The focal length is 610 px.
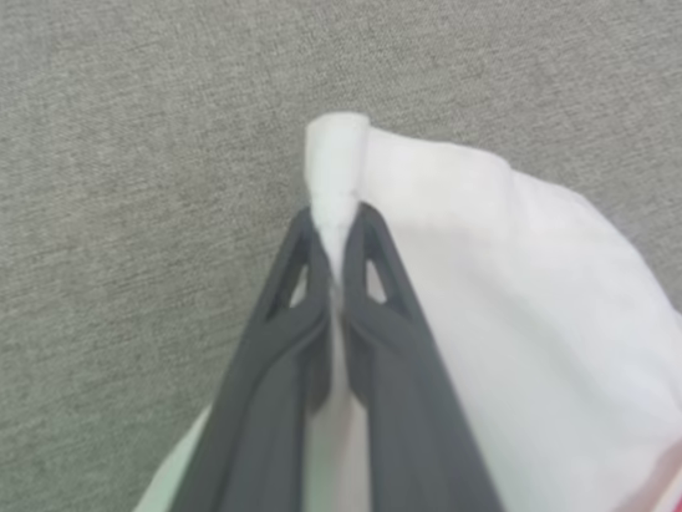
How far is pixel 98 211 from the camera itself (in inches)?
6.18

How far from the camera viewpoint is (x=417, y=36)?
18.0 centimetres

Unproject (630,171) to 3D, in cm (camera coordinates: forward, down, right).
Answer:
(17.3, -2.5, 8.4)

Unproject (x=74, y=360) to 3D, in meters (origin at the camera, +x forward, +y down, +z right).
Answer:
(0.147, 0.024, -0.062)

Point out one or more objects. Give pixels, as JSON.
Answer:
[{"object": "white sleeve", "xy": [545, 312]}]

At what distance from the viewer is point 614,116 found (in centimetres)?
17.7

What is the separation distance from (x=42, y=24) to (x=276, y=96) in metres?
0.07

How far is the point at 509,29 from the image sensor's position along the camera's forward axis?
7.23 inches

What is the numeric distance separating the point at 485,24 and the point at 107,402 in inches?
5.88

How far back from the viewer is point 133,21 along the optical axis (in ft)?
0.57

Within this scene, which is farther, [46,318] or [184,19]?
[184,19]

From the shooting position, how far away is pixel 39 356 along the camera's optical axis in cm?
14.7

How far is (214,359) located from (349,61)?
0.09 meters

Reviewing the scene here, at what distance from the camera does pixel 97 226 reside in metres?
0.16

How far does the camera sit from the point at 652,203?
17.1 centimetres

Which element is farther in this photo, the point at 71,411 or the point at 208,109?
the point at 208,109
